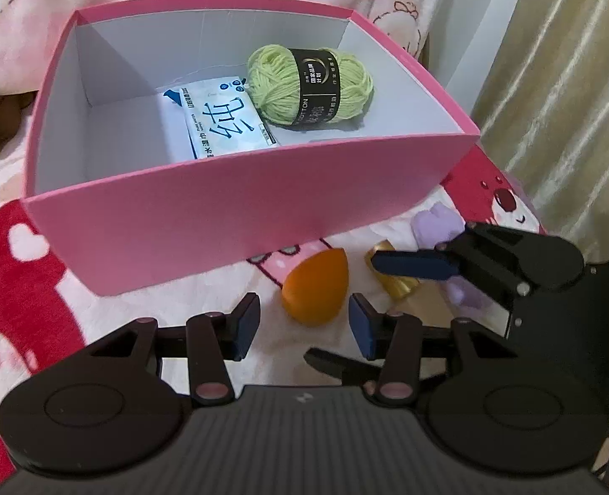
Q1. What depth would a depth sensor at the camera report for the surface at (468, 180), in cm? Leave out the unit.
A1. 33.2

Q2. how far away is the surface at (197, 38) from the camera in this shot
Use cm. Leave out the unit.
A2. 23.3

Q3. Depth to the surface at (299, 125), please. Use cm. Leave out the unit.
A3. 28.5

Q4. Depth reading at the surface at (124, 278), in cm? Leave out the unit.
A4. 16.0

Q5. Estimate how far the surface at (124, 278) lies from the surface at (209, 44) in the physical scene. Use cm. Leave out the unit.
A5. 22.7

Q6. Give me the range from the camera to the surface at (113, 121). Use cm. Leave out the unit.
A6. 22.9

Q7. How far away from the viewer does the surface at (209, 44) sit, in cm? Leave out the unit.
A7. 24.3

